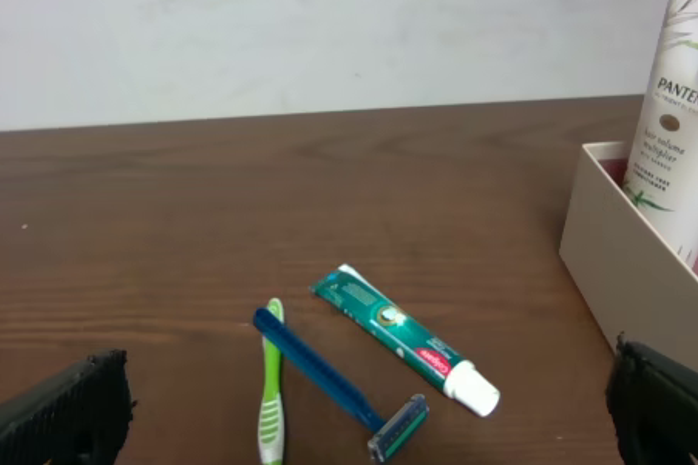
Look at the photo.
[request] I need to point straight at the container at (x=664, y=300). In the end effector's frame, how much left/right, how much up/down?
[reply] 14.5 centimetres to the right; 7.6 centimetres down.
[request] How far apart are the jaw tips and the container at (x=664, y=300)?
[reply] About 20.2 centimetres.
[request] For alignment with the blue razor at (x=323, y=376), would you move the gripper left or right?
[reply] Left.
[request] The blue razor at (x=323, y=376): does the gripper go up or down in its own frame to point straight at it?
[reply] Down.
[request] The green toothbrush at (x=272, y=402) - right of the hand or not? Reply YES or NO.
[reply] NO.
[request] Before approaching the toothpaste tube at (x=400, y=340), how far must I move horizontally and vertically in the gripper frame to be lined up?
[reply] 2.4 centimetres to the right; 13.1 centimetres down.
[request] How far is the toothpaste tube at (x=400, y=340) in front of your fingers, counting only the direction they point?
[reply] About 15.2 centimetres.
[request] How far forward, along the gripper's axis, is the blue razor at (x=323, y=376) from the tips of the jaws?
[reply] About 13.3 centimetres.
